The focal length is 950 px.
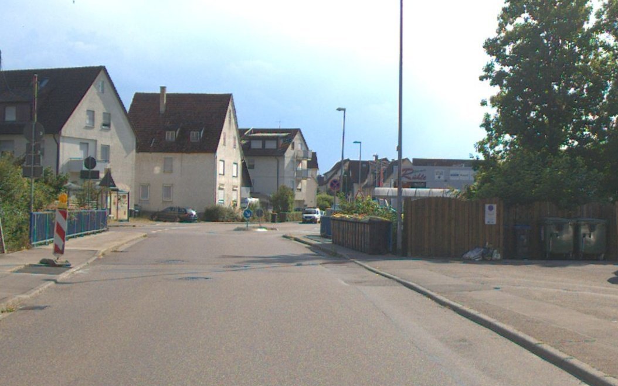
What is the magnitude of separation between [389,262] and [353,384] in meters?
17.2

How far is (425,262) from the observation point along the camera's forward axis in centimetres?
2573

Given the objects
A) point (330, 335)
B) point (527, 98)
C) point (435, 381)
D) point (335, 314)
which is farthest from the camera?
point (527, 98)

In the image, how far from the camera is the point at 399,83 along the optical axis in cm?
2909

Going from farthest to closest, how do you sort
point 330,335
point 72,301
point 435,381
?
point 72,301 → point 330,335 → point 435,381

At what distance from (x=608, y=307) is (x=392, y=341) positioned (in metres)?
4.64

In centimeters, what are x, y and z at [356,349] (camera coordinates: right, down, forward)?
(54, 170, 1069)

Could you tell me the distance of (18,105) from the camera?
79.3 metres

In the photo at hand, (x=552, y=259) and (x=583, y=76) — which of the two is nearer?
(x=552, y=259)

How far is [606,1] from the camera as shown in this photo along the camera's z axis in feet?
132

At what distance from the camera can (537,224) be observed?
31.3 m

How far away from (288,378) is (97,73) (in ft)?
244

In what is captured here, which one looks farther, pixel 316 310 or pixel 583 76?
pixel 583 76

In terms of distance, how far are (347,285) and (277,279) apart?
207 centimetres

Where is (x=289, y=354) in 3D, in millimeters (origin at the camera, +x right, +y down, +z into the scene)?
(-207, 1704, 10485)

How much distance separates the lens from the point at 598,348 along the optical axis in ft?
33.4

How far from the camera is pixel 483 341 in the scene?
11454 millimetres

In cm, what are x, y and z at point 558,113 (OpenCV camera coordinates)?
(1095, -332, 4091)

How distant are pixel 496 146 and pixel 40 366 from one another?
35675 mm

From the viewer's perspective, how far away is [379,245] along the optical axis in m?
29.2

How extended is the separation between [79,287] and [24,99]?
63.6 metres

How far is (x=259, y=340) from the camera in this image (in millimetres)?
11587
